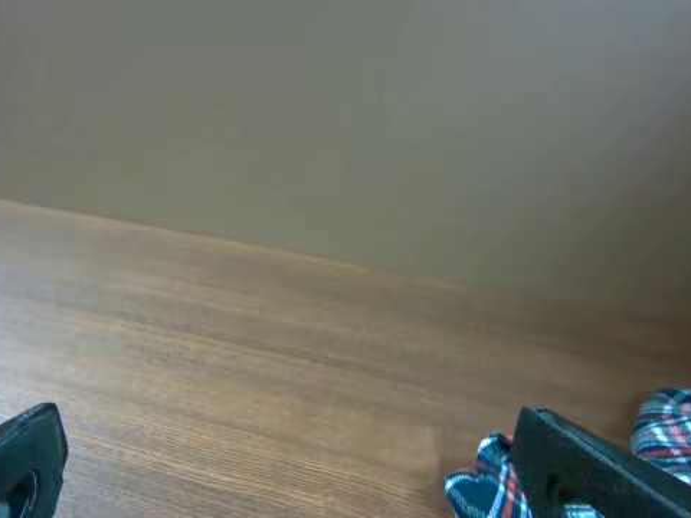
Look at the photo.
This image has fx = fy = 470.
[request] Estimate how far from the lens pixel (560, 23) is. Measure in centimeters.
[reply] 49.5cm
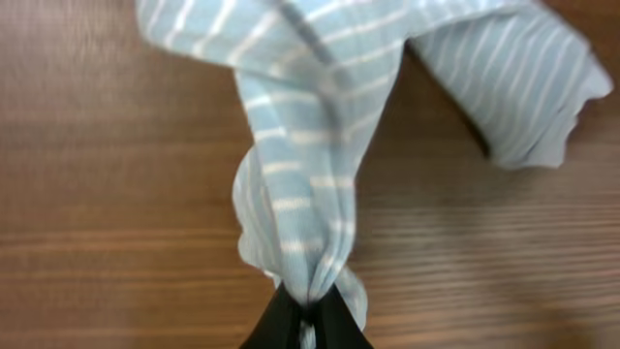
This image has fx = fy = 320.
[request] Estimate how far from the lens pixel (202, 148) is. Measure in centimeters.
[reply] 17.4cm
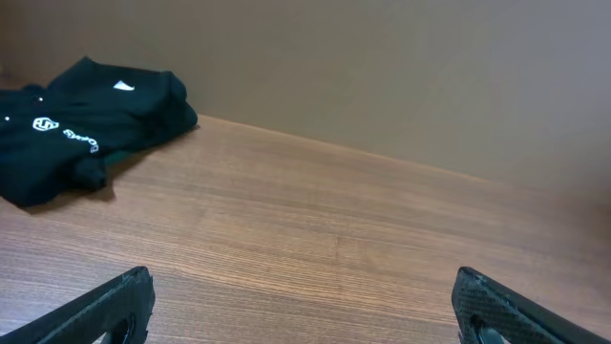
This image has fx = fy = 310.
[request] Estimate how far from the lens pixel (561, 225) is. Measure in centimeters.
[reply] 56.4cm
